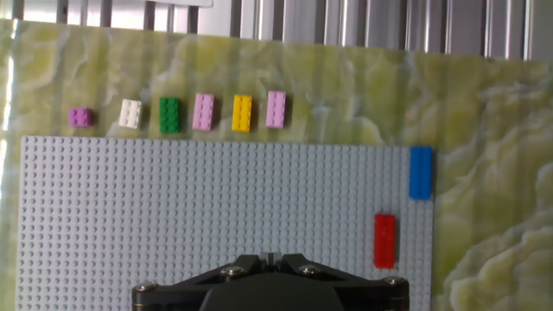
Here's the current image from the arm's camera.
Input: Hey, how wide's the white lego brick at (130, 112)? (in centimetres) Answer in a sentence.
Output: I'd estimate 1.9 cm.
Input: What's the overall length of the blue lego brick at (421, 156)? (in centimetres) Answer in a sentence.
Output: I'd say 4.8 cm.
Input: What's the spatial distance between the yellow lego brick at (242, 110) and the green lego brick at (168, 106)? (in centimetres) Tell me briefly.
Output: Around 6.6 cm, point to point.
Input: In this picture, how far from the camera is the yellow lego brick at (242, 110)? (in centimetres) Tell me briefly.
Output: Estimated at 35.8 cm.
